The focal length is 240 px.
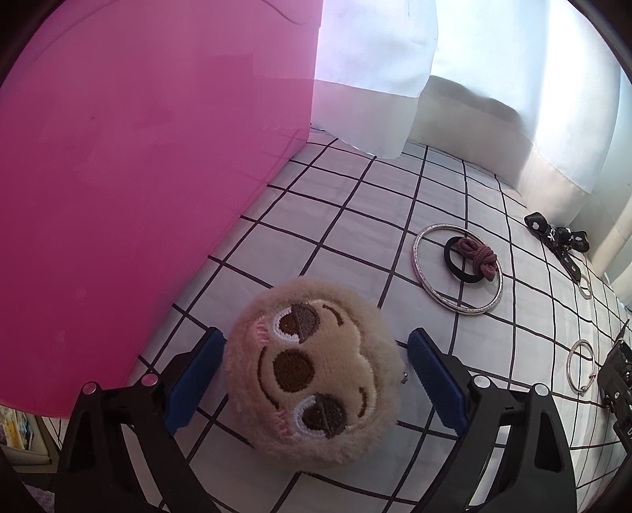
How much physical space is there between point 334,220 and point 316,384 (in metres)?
0.116

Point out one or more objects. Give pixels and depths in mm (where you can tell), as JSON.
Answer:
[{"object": "pink bin", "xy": [138, 166], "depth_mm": 67}, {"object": "mauve knot", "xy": [476, 259], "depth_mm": 133}, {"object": "silver bangle", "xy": [457, 274]}, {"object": "round plush sloth-face charm", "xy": [312, 375], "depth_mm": 70}]

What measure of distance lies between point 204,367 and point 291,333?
0.147 feet

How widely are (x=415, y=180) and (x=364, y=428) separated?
19.6 cm

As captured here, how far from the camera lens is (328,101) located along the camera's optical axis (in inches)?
7.92

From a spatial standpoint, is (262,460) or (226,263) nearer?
(262,460)

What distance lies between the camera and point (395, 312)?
0.125 meters

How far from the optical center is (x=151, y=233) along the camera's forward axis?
0.290ft

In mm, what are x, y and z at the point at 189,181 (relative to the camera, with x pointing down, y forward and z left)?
(-39, 99, 60)

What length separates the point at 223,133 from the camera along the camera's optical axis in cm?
10.5

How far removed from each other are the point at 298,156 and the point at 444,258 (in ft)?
0.509

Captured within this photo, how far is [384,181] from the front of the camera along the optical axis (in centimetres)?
19.1

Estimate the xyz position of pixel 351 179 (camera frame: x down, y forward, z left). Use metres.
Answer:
(-0.069, 0.191, -0.029)

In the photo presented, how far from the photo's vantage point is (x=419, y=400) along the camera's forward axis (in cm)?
9.7

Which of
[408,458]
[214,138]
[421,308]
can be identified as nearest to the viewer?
[408,458]

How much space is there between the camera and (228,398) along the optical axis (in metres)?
0.098

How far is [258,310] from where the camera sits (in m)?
0.086

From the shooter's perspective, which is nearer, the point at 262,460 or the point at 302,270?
the point at 262,460
